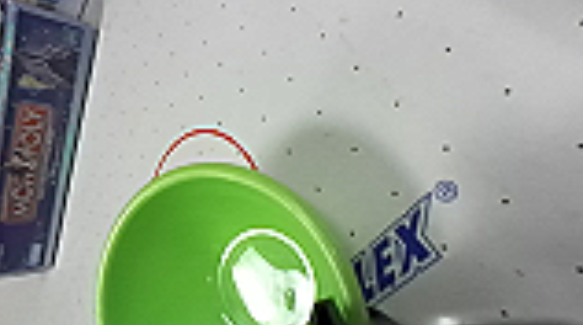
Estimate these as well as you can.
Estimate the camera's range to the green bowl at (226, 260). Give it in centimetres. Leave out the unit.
16.6

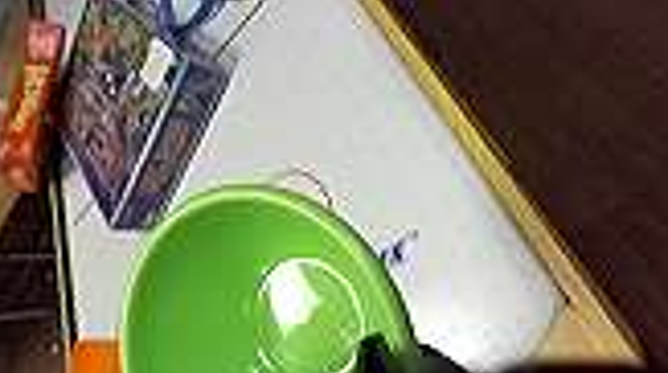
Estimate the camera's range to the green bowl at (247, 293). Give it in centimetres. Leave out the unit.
16.5

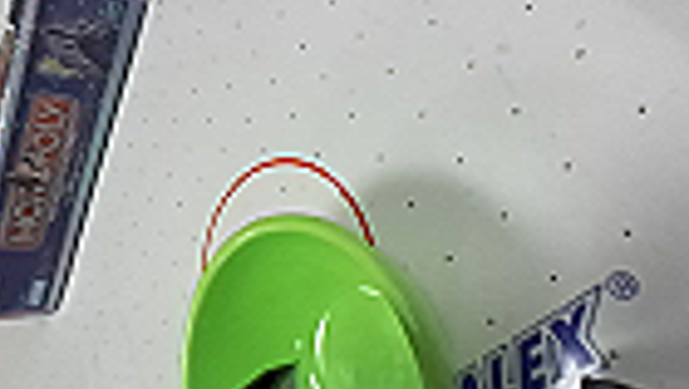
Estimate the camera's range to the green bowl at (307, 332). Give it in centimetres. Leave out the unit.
18.1

